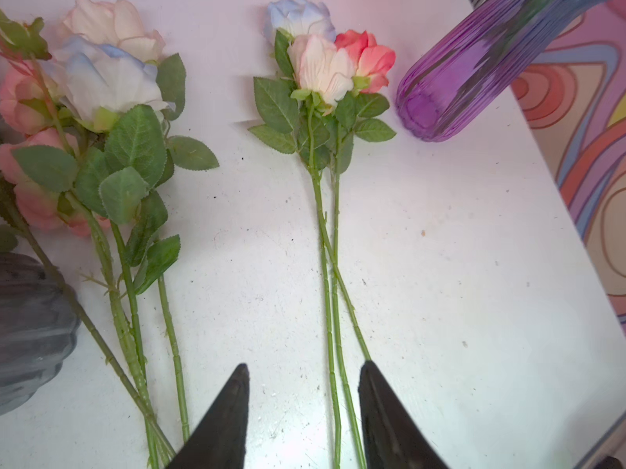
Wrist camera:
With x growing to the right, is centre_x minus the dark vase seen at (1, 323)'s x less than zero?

no

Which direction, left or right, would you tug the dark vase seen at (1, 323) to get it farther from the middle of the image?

left

